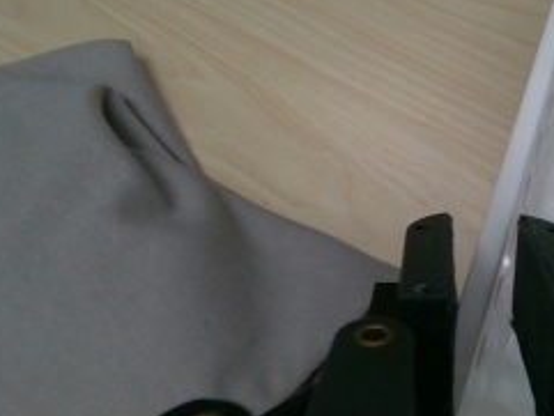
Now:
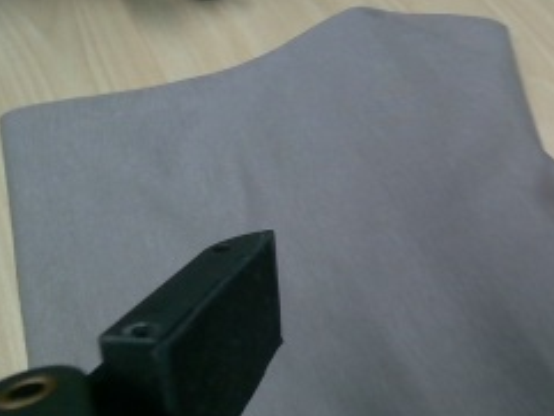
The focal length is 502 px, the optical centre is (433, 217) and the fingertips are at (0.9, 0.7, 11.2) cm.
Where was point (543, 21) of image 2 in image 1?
[176, 19]
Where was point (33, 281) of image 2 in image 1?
out of view
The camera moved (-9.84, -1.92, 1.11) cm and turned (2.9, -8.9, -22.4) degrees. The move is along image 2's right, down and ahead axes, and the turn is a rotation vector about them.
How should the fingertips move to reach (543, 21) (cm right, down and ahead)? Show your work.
Same point in image 1: (176, 19)
Lens distortion: small
With the camera's turn undone = (176, 19) rotated by (-2.9, 8.9, 22.4) degrees = (351, -6)
Parallax in x = 351 − 543 = -192 px
Pixels from centre = 351 − 433 = -82 px
Depth = (focal length × move right − pixels from centre × move ahead) / parallax = (502 × (-9.84) − (-82) × 1.11) / (-192) = (-4939.68 − (-91.02)) / (-192) = -4848.66 / (-192) = 25.3 cm
Right of the camera = (x − centre x) × depth / focal length = (543 − 433) × 25.3 / 502 = 5.5 cm
Down from the camera = (y − centre y) × depth / focal length = (21 − 217) × 25.3 / 502 = -9.9 cm
From the fingertips = (right, down, depth) − fingertips = (5.5, -9.9, 25.3) − (0.9, 0.7, 11.2) = (4.6, -10.6, 14.1) cm
If I closed now, would that point be between the fingertips? no
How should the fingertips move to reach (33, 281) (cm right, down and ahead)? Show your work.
Same point in image 1: out of view, so can't triangulate
Estimated depth ≈ 17.8 cm
Right of the camera ≈ -14.4 cm
Down from the camera ≈ 2.3 cm
From the fingertips = (right, down, depth) − fingertips = (-14.4, 2.3, 17.8) − (0.9, 0.7, 11.2) = (-15.3, 1.6, 6.6) cm
If I closed now, would that point be between the fingertips? no
